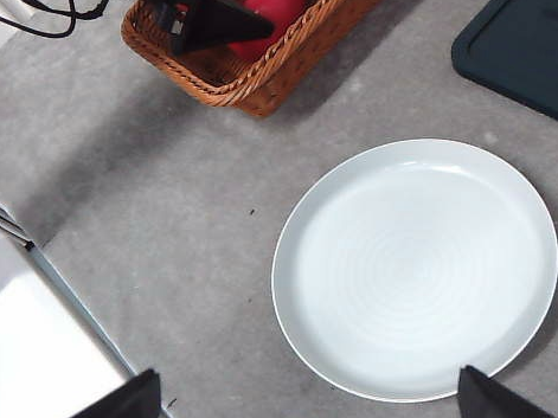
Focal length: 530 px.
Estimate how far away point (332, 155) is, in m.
0.427
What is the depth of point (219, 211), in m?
0.445
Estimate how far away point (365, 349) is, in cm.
34.8
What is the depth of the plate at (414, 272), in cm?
33.8
